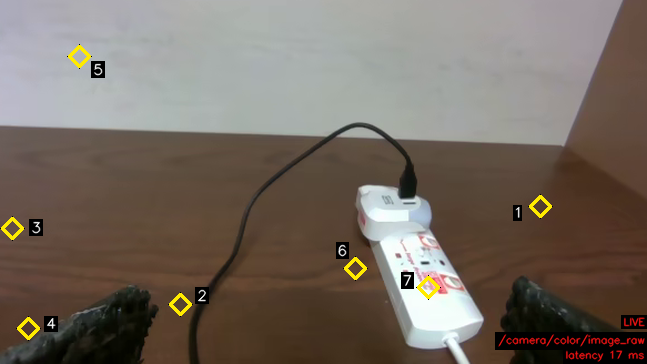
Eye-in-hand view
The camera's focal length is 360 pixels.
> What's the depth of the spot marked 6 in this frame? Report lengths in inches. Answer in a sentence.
The spot marked 6 sits 13.9 inches from the camera.
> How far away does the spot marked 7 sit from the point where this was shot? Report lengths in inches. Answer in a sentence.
The camera depth at the spot marked 7 is 11.7 inches.
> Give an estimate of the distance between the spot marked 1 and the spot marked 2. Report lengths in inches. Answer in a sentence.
A string stretched from the spot marked 1 to the spot marked 2 would measure 18.2 inches.
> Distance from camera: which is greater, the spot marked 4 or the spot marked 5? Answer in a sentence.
Between the spot marked 4 and the spot marked 5, the one lying at greater depth is the spot marked 5.
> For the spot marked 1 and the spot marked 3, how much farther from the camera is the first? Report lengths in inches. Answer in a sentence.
The distance from the camera to the spot marked 1 minus the distance to the spot marked 3 comes out to 5.0 inches.
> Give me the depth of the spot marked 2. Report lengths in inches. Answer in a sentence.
The estimated depth of the spot marked 2 from the camera is 11.6 inches.
